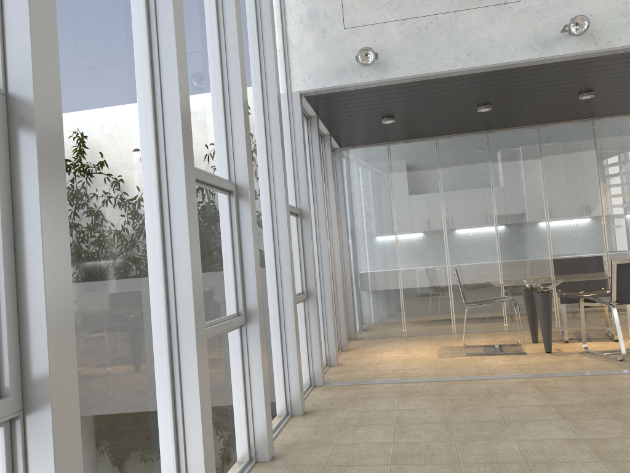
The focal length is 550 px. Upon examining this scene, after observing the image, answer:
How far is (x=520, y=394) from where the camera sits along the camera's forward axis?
162 inches

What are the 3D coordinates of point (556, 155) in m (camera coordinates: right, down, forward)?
(3.20, -1.07, 7.23)

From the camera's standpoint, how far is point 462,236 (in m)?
7.41

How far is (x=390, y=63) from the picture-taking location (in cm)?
490

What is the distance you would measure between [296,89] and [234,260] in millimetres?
2432

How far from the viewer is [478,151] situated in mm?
7386

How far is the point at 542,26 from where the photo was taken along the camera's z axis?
4.67 m

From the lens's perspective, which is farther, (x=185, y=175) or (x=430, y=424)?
(x=430, y=424)

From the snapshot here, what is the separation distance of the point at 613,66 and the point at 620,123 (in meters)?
2.39

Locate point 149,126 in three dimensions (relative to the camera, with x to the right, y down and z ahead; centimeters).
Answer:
(-69, -45, 226)

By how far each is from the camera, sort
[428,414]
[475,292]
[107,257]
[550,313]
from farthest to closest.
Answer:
[475,292] → [550,313] → [428,414] → [107,257]

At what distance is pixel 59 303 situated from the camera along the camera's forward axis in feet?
4.65

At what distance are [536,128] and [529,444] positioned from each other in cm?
529

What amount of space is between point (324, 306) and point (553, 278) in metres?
2.50

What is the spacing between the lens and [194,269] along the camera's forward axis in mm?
2304

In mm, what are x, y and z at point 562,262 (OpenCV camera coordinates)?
(3015, 311, 6642)

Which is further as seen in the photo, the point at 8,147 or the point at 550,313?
the point at 550,313

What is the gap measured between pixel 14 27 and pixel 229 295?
6.15 ft

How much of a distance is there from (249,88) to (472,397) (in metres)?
2.81

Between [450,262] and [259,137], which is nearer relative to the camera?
[259,137]

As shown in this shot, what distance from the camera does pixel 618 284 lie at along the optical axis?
4989mm

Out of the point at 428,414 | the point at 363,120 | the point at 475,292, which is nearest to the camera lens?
the point at 428,414

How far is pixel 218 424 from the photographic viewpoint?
2.72m
